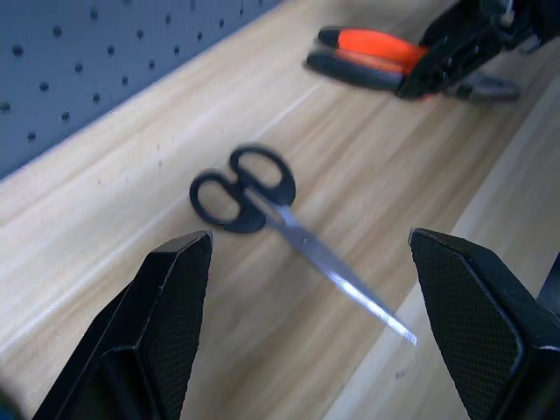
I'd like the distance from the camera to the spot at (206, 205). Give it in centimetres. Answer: 21.8 centimetres
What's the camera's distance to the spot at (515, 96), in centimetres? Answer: 26.3 centimetres
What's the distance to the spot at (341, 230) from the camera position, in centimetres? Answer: 20.8 centimetres
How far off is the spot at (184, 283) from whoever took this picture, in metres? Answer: 0.081 metres
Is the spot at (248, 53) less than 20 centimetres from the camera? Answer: no
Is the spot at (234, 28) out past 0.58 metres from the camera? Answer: no
